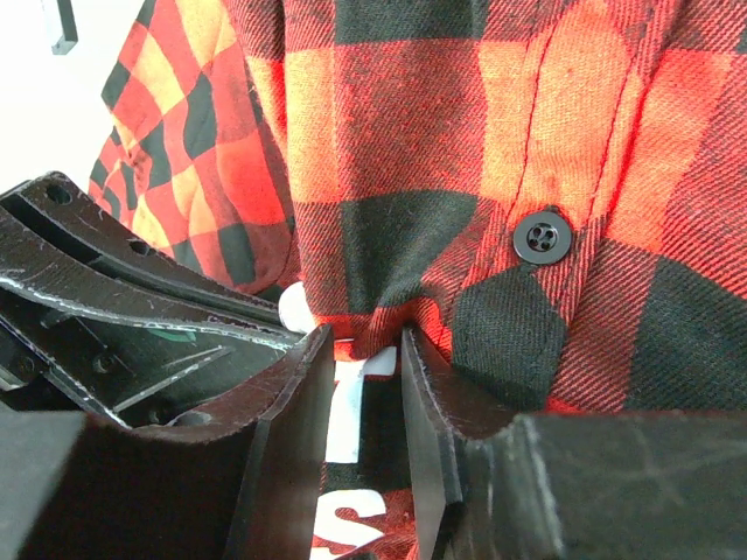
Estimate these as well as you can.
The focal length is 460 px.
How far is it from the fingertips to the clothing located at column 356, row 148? 6.0 centimetres
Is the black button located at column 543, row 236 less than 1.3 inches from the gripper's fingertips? nope
